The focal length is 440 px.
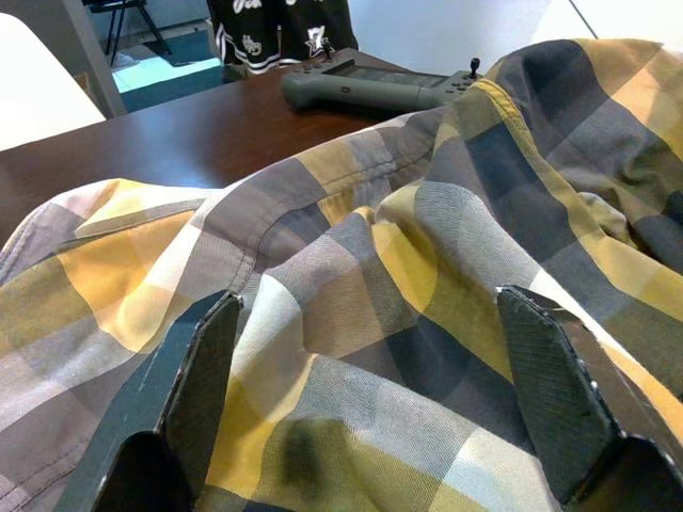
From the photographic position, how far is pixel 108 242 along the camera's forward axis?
0.241 m

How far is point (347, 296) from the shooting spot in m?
0.190

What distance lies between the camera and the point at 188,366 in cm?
7.7

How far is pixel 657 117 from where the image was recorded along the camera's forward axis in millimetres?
257

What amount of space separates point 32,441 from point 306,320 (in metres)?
0.100

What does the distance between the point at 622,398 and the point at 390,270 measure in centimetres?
13.6

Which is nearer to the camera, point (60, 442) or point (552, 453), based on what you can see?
point (552, 453)

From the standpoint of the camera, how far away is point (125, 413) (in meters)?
0.069

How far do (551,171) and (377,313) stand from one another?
0.123m

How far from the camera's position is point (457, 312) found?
0.611ft

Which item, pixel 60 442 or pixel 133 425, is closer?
pixel 133 425

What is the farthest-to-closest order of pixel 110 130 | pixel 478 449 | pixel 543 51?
1. pixel 110 130
2. pixel 543 51
3. pixel 478 449

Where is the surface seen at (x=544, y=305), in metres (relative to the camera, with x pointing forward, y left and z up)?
(0.095, -0.044, -0.011)

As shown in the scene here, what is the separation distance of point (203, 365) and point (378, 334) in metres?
0.111

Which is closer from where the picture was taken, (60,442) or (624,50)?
(60,442)

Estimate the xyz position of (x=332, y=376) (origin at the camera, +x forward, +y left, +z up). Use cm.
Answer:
(16.4, 0.4, -4.6)

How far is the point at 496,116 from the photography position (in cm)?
23.5

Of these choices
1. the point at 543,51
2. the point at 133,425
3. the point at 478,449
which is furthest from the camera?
the point at 543,51

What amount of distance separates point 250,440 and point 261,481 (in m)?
0.015

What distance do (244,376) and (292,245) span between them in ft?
0.294

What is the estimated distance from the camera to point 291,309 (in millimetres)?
174

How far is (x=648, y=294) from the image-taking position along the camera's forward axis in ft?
0.633

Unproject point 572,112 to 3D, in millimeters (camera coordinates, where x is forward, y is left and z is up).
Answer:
(269, -141, 87)
